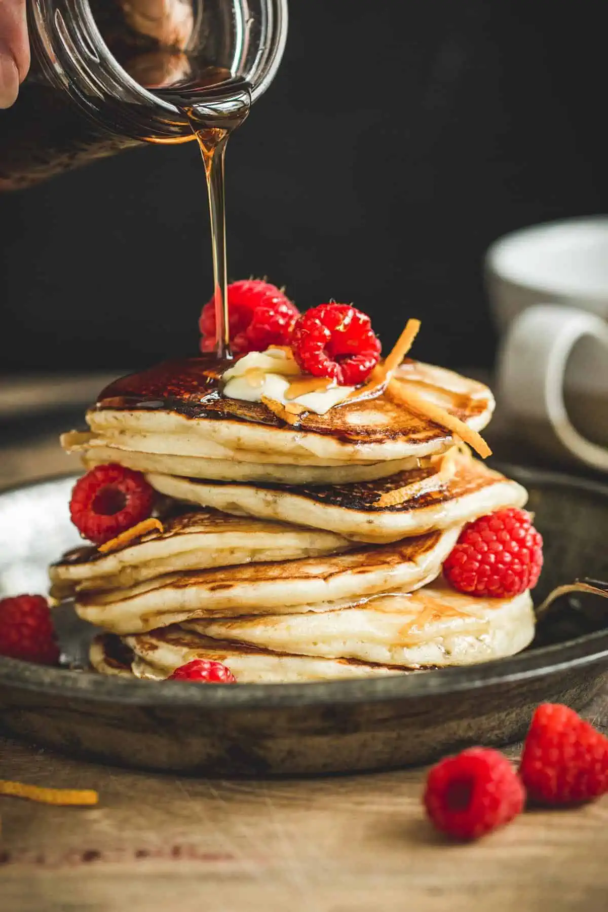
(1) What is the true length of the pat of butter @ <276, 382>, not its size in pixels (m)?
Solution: About 0.029 m
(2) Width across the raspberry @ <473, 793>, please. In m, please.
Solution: About 0.019 m
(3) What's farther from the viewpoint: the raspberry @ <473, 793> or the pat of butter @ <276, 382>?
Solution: The pat of butter
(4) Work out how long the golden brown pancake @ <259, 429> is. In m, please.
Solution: About 0.094 m
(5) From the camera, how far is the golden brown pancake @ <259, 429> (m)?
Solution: About 0.372 m
